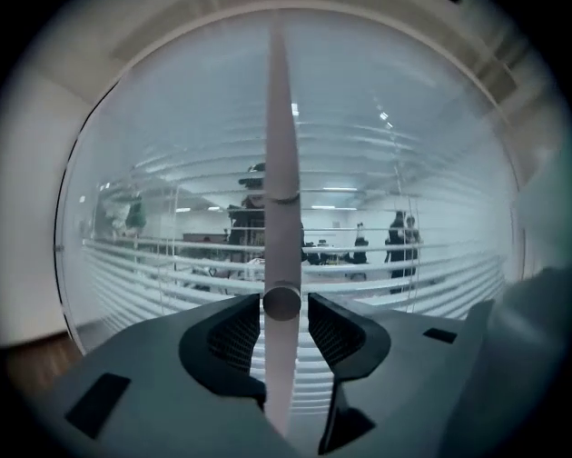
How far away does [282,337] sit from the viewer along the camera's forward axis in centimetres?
10.7

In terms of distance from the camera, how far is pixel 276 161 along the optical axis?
10.9 centimetres

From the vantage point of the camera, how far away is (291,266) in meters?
0.108

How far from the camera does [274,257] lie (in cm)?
10.7

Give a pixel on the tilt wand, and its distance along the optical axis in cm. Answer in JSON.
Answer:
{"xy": [281, 180], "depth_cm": 11.2}

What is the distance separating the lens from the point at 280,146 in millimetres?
109
